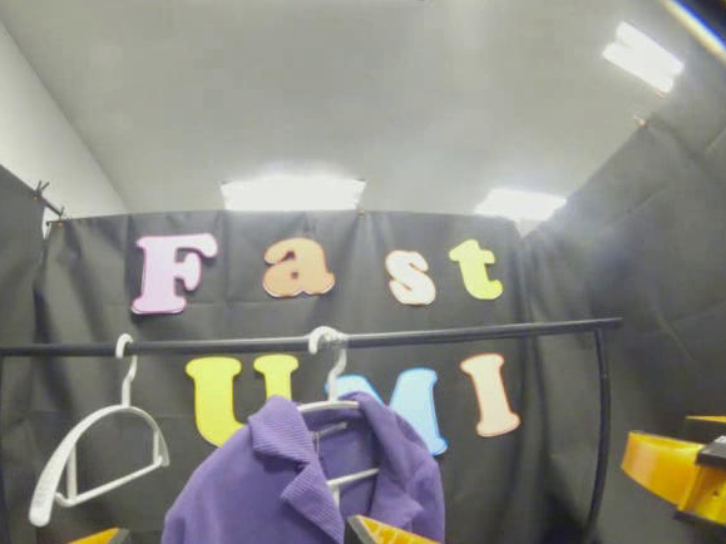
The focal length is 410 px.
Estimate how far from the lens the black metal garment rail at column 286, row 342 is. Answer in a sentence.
In camera coordinates, the black metal garment rail at column 286, row 342 has a depth of 0.46 metres.

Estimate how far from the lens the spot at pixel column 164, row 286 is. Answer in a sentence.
In camera coordinates, the spot at pixel column 164, row 286 has a depth of 1.18 metres.

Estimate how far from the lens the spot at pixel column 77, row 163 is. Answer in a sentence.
In camera coordinates, the spot at pixel column 77, row 163 has a depth of 1.97 metres.

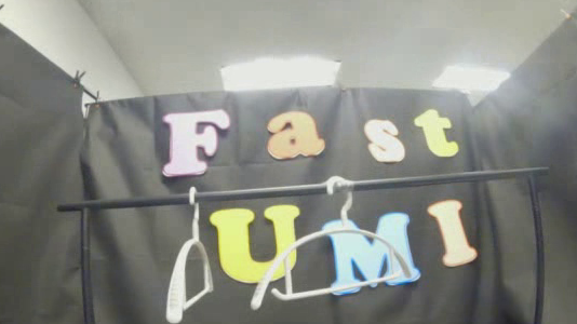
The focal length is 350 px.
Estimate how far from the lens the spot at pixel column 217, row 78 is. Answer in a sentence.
In camera coordinates, the spot at pixel column 217, row 78 has a depth of 3.51 metres.

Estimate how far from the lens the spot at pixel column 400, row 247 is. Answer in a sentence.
In camera coordinates, the spot at pixel column 400, row 247 has a depth of 1.29 metres.

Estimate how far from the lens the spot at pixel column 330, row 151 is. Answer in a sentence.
In camera coordinates, the spot at pixel column 330, row 151 has a depth of 1.48 metres.

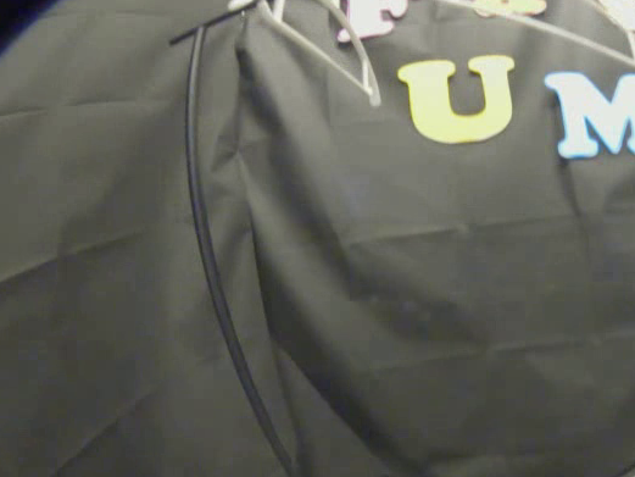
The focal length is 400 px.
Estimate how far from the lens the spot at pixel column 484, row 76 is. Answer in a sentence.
In camera coordinates, the spot at pixel column 484, row 76 has a depth of 0.95 metres.

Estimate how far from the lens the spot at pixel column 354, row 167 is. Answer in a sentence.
In camera coordinates, the spot at pixel column 354, row 167 has a depth of 1.05 metres.

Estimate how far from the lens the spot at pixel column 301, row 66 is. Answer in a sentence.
In camera coordinates, the spot at pixel column 301, row 66 has a depth of 1.12 metres.

